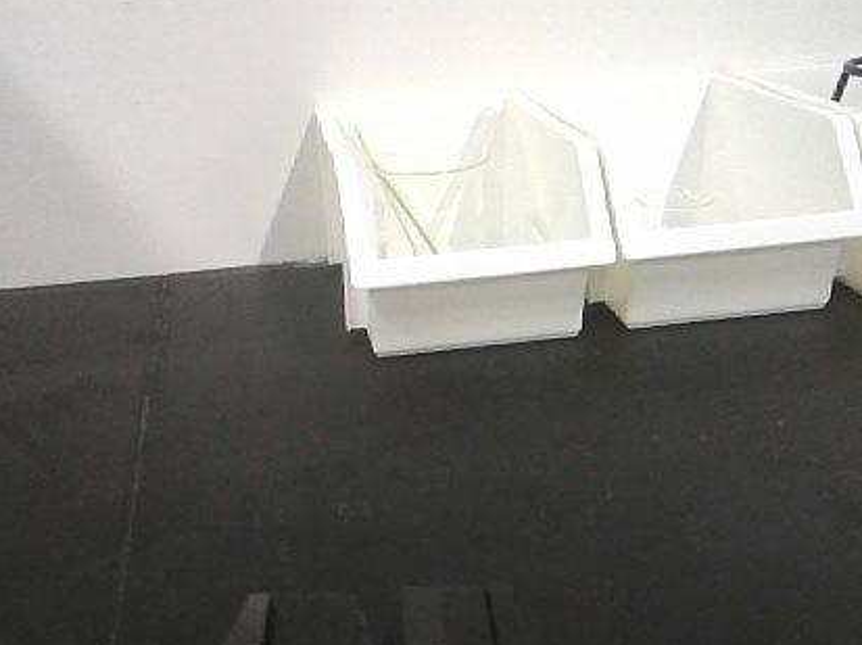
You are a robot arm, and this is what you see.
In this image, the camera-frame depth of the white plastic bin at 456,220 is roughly 78.5 centimeters.
